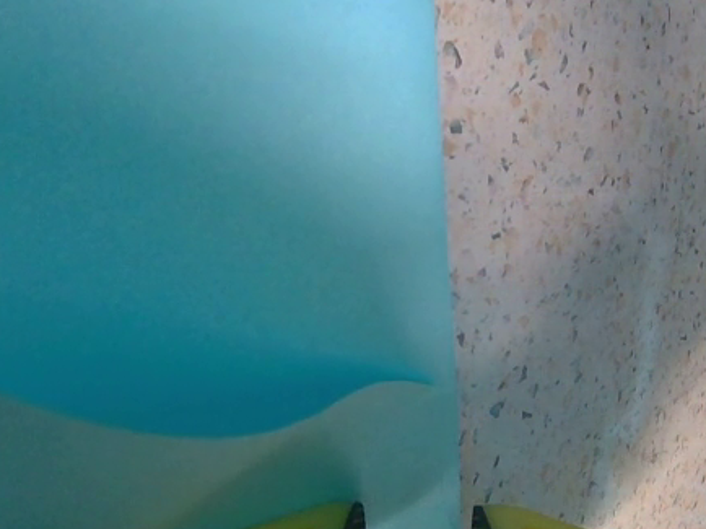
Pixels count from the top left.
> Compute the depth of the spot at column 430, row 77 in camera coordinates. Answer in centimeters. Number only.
9.2
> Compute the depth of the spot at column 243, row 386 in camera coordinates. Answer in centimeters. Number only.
7.8
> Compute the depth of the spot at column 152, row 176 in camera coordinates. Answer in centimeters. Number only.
6.7
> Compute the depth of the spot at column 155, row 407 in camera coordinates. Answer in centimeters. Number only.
7.0
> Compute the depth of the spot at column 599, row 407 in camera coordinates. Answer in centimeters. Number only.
15.2
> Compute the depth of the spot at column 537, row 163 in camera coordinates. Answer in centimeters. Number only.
11.5
